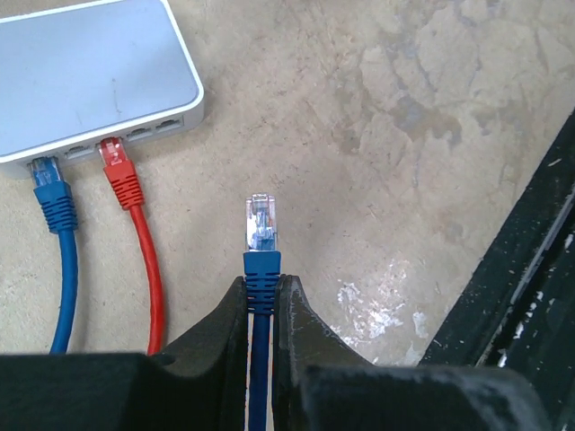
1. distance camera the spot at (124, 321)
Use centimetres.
18.0 cm
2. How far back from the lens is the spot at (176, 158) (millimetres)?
203 mm
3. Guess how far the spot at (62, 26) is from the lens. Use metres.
0.185 m
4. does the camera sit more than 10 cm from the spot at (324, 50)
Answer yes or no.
yes
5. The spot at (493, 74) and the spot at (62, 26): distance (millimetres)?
258 mm
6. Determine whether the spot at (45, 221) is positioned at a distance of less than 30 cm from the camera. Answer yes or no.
yes
